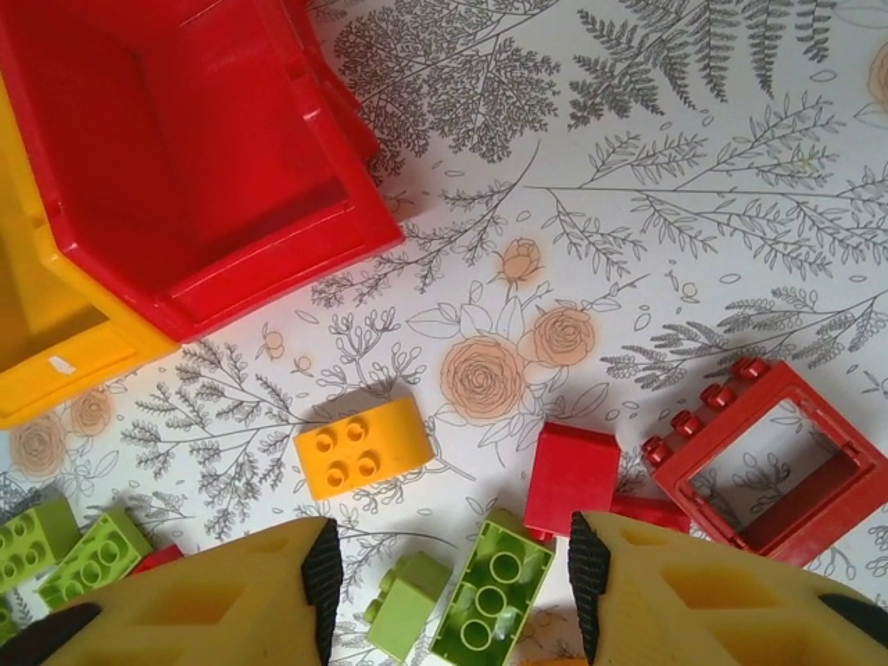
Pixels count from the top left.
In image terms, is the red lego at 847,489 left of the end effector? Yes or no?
no

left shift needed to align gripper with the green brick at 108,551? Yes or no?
yes

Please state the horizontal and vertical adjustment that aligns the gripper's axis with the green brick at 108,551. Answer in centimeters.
left: 17.9 and down: 15.2

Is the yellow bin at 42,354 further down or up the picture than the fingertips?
up

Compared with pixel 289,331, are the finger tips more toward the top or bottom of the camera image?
bottom

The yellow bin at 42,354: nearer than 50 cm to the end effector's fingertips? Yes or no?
yes

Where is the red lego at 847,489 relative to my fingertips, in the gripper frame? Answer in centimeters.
right: 14.0, down: 5.8 and forward: 7.7

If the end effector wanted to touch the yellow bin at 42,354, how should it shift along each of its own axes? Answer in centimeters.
left: 19.1, down: 4.4 and forward: 15.6

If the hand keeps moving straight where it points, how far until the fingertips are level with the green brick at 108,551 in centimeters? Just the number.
13.9

